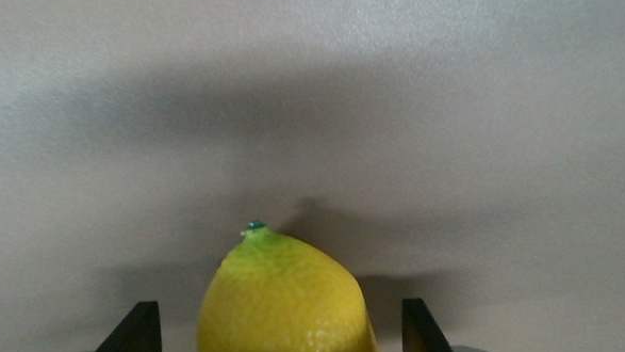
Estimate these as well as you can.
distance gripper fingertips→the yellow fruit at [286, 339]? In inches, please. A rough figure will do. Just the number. 2
